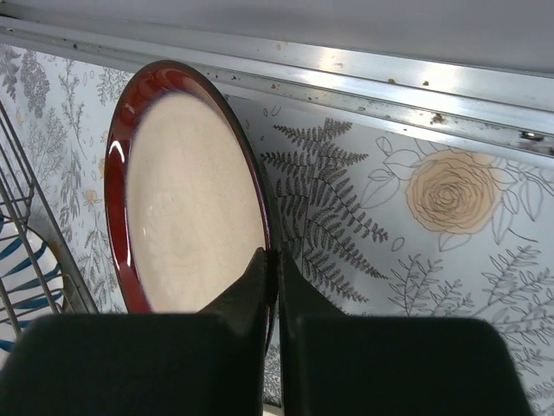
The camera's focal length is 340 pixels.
Q1. camera to the surface at (196,165) distance pls
In centimetres, please. Digits only.
A1. 20.8

Q2. I want the one farther from the camera, the surface at (306,261) or the surface at (16,29).
A2. surface at (16,29)

Q3. what is distance between the surface at (121,371) and the surface at (16,29)
In centimetres, please. Digits only.
A3. 47.6

Q4. Not the pixel distance, the real one: how far is the surface at (423,216) from the surface at (306,261) in centimetres? Digits only.
A4. 7.3

Q5. Which is nearer to us in this shot, the surface at (423,216) or the surface at (121,371)?
A5. surface at (121,371)

Q6. the surface at (188,18) vs the surface at (437,285), which is further away
A6. surface at (188,18)

Q7. What distance is there between the surface at (437,285) and the surface at (188,18) in centimetres? Digits only.
A7. 25.0

